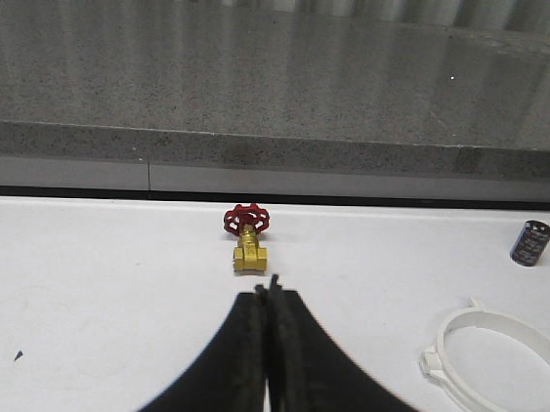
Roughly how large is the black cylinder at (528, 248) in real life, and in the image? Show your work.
True size ≈ 5.2 cm
Opposite edges: (521, 263), (542, 222)
Size in pixels = √((542 - 521)² + (263 - 222)²) = 46 px
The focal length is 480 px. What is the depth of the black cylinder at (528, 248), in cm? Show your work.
Distance = focal length × true size / size in pixels = 480 × 5.2 / 46 = 54.3 cm
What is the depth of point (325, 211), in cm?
61.4
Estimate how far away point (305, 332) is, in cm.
9.8
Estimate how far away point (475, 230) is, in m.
0.61
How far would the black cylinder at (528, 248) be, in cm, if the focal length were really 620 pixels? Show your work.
Distance = focal length × true size / size in pixels = 620 × 5.2 / 46 = 70.1 cm
